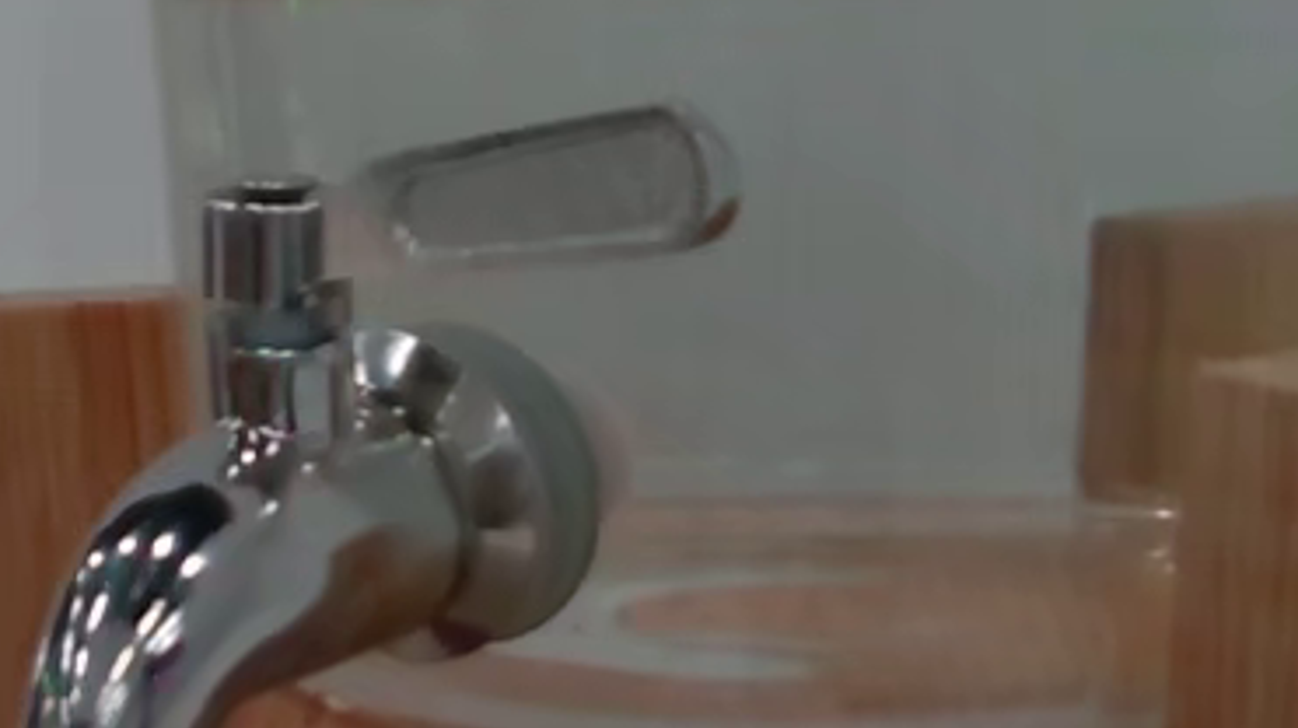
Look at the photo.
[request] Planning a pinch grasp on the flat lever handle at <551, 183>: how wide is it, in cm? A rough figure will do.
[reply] 1 centimeter
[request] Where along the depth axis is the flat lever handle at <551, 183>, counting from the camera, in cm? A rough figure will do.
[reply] 16 centimeters
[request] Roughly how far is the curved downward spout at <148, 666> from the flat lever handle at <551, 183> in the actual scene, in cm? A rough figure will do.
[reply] 5 centimeters
